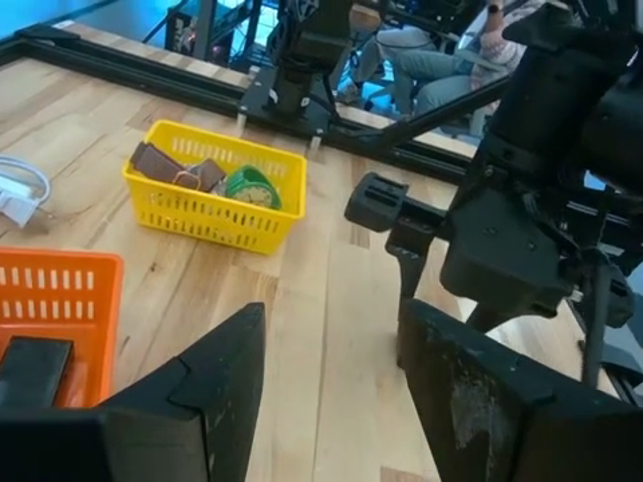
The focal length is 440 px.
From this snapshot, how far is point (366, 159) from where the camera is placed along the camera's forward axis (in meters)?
0.63

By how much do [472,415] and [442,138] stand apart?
742 millimetres

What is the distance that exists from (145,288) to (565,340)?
40.0 cm

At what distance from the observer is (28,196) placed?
0.33 meters

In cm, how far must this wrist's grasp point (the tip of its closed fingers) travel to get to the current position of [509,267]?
14.2

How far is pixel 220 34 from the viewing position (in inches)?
96.52

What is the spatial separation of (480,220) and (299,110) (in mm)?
429

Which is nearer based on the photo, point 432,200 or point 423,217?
point 423,217

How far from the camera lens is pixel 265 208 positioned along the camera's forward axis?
0.36 m

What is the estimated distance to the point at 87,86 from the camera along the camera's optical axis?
1.840 feet

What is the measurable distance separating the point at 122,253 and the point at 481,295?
276mm

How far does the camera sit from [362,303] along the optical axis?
15.42 inches

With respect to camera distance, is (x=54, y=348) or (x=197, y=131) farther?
(x=197, y=131)

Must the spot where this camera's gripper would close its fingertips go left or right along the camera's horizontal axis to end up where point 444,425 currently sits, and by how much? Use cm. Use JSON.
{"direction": "right", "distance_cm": 1.9}

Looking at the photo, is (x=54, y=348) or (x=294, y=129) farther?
(x=294, y=129)

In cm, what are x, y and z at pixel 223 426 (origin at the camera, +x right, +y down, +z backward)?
(-1.5, 2.8, -6.4)

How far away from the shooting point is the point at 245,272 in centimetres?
37.7

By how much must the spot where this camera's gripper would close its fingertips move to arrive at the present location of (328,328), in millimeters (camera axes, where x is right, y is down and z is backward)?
(2, 52, -246)

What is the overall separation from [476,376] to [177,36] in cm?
267.6

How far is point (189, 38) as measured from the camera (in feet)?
7.35

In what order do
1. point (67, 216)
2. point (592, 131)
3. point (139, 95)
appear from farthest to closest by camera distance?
point (139, 95) → point (67, 216) → point (592, 131)

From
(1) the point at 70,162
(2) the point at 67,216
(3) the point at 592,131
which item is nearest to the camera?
(3) the point at 592,131

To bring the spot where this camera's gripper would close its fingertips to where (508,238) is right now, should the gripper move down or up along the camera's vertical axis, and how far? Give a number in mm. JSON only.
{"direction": "up", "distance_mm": 21}

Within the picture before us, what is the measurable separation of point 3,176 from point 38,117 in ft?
0.52

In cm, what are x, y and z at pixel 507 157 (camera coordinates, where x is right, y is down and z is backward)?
(10.4, -4.7, -25.0)

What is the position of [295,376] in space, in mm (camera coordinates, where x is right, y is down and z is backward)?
(-19, 98, -310)

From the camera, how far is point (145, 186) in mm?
346
